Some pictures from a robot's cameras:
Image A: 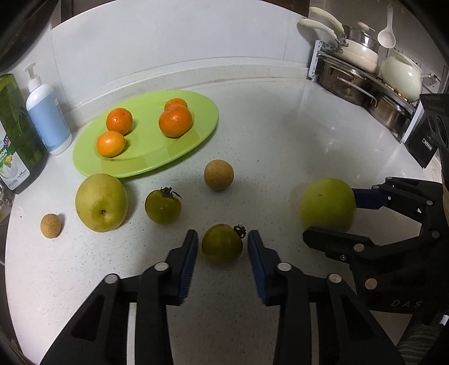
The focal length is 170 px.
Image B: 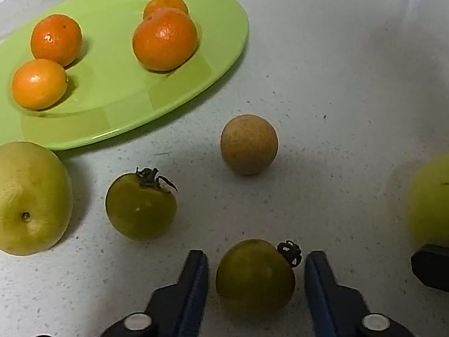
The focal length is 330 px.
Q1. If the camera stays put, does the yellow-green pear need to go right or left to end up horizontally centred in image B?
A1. right

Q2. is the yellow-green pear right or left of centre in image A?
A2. left

